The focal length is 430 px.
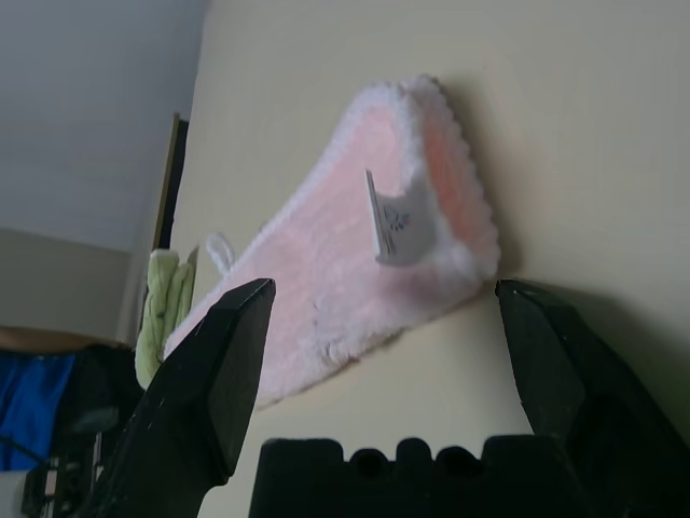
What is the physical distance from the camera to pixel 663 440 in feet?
0.219

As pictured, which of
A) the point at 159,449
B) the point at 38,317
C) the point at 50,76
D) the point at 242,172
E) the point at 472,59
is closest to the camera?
the point at 159,449

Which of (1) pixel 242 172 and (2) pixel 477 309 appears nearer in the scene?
(2) pixel 477 309

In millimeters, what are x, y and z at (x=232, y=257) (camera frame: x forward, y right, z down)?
(434, -108, -4)

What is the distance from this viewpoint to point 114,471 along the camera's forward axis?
6.6 centimetres

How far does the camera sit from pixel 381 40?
9.52 inches

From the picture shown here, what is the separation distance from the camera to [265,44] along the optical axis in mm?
491

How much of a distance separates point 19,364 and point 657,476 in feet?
3.811

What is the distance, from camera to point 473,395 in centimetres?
13.5

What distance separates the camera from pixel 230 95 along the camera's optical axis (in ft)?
2.050

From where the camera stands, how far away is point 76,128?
1.640m

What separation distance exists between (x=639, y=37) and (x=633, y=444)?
0.333 feet

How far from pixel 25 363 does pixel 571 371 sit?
1147mm

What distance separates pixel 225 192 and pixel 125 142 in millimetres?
1492

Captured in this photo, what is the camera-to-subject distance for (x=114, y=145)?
5.737 ft

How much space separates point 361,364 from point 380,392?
0.062 ft

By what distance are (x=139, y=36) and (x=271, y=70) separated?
115.7 centimetres

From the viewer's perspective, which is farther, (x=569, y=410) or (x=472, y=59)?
(x=472, y=59)

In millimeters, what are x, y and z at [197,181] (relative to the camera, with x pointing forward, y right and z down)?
(740, -246, -139)

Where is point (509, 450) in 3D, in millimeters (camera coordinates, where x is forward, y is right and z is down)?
(62, 25, 28)

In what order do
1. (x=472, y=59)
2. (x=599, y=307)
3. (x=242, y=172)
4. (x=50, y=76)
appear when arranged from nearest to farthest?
(x=599, y=307)
(x=472, y=59)
(x=242, y=172)
(x=50, y=76)

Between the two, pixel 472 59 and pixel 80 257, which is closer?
pixel 472 59

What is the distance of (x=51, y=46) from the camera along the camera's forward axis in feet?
4.318
